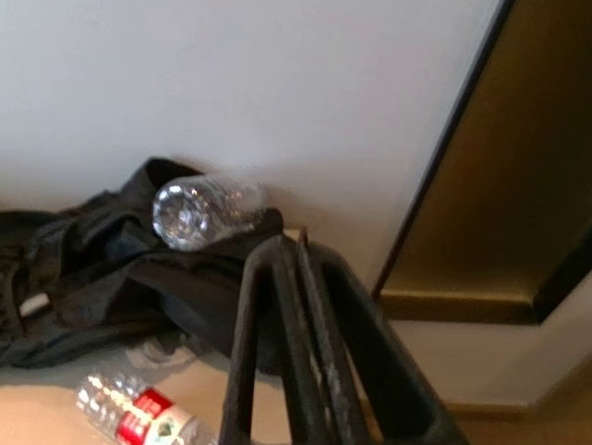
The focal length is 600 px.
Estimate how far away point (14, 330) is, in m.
0.666
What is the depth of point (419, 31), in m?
0.620
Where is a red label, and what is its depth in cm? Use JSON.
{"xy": [152, 401], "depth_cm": 63.7}
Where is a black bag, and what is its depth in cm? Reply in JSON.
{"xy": [29, 286], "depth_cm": 70.2}
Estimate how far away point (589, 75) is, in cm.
68.9
